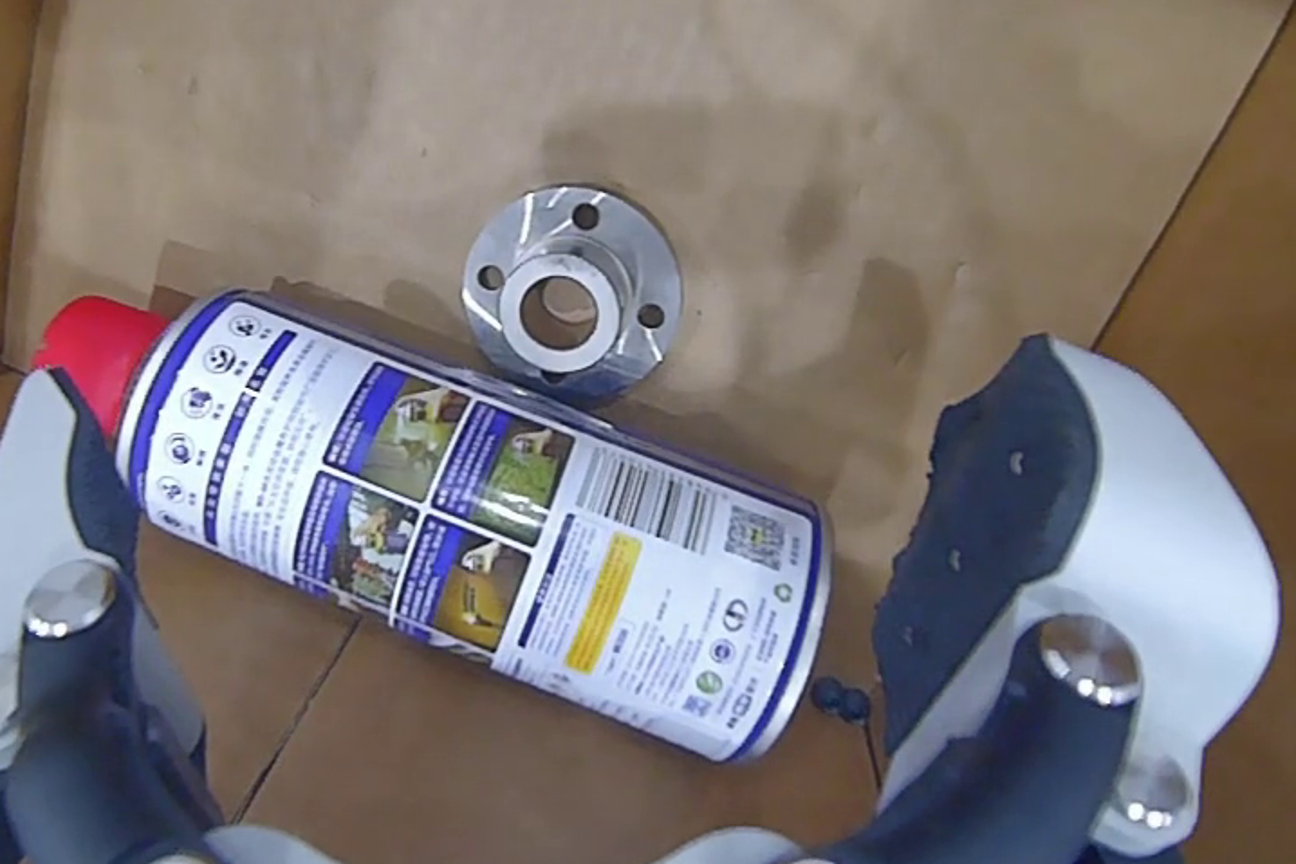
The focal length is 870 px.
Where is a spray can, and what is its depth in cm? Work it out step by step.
Pixel: (472, 522)
Opposite edges: (134, 380), (815, 654)
Size in the image = sqrt((815 - 134)**2 + (654 - 380)**2) = 734 px
True size ~ 15.9 cm
Depth = focal length * true size / size in the image = 870 * 15.9 / 734 = 18.8 cm
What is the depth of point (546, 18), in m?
0.21
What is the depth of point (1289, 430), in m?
0.14
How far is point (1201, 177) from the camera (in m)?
0.19
